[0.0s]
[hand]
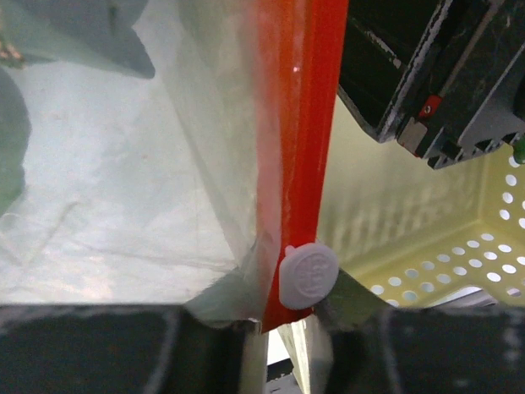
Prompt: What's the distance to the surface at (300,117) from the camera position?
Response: ~8.0 centimetres

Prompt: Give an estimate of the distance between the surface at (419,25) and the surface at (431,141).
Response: ~3.4 centimetres

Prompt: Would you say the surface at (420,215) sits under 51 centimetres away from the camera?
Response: Yes

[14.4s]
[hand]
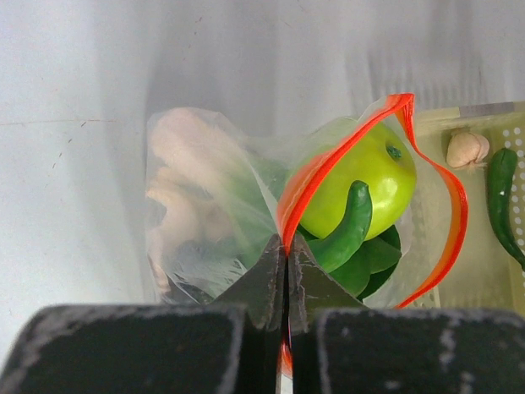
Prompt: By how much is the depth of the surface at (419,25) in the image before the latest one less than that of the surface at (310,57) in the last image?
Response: 31.3 centimetres

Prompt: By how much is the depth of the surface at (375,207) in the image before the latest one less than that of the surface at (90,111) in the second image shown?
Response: 11.6 centimetres

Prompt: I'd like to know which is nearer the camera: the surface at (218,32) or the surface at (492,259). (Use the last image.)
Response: The surface at (218,32)

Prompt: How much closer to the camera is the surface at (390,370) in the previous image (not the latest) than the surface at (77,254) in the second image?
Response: 31.6 centimetres

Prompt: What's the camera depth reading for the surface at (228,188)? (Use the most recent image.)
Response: ~37.6 centimetres

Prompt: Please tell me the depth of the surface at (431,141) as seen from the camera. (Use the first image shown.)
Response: ~9.8 centimetres

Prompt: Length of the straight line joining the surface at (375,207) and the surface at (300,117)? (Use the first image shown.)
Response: ~17.4 centimetres

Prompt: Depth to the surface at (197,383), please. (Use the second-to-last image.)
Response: ~4.4 centimetres

